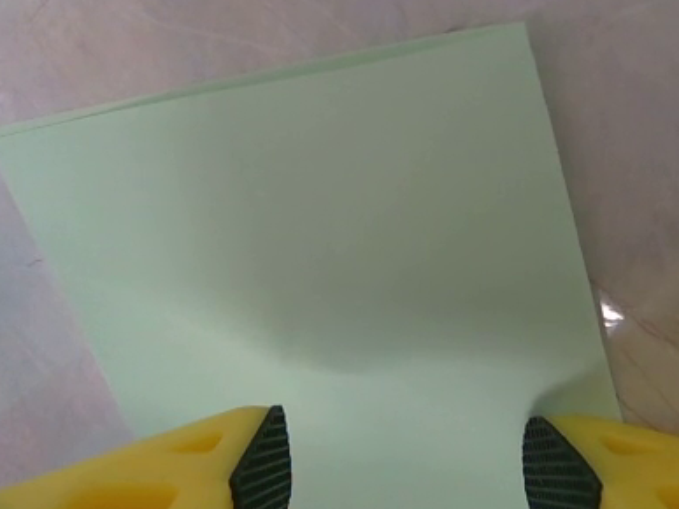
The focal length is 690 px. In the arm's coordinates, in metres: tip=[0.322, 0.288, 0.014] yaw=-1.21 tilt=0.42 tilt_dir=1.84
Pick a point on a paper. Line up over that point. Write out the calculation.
Paper: pixel (335, 239)
Where the gripper would land: (430, 412)
Error right in the picture ~ -0.013 m
Error up in the picture ~ 0.025 m
Picture right, in the arm's axes = (cos(yaw), sin(yaw)) = (cos(-1.21), sin(-1.21)) = (0.353, -0.936)
Picture up, in the arm's axes = (-sin(yaw), cos(yaw)) = (0.936, 0.353)
Move = error right * picture right + error up * picture up = -0.013 * (0.353, -0.936) + 0.025 * (0.936, 0.353) = (0.019, 0.021) m
Target = tip + move = (0.322, 0.288) + (0.019, 0.021) = (0.341, 0.309) m
Length of the move = sqrt(0.019**2 + 0.021**2) = 0.028 m
Already lined up (within 0.02 m)? 0.028 >= 0.02, so no
